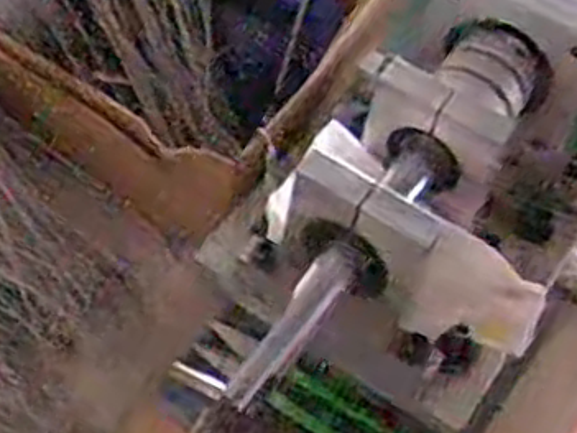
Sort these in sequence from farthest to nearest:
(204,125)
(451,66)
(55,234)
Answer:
(204,125) > (55,234) > (451,66)

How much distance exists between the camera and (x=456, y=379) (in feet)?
1.595

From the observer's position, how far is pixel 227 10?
0.626m

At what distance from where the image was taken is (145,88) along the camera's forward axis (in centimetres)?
61.5

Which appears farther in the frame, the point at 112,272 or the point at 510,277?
the point at 112,272

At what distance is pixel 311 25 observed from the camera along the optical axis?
619 mm

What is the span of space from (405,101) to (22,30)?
10.82 inches

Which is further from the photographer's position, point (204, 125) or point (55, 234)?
point (204, 125)

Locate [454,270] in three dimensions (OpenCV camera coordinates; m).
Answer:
(0.077, 0.025, 0.493)

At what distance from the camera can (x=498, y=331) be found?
50.1 centimetres

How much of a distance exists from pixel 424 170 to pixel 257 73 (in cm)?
17.1

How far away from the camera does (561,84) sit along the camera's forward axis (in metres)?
0.504

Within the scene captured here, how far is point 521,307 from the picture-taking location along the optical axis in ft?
1.619

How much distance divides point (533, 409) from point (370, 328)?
0.534ft

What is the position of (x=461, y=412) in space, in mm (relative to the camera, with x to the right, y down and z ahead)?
(78, 88, 486)

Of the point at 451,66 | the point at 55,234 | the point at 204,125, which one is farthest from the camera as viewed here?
the point at 204,125

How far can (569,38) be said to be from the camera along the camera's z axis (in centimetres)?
48.6

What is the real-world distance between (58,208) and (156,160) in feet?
0.194

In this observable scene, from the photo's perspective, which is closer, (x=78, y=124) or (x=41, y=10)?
(x=78, y=124)

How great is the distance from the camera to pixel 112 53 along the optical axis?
0.623 meters

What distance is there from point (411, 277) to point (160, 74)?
0.699 ft

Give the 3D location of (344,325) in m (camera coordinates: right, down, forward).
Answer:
(0.025, 0.049, 0.484)
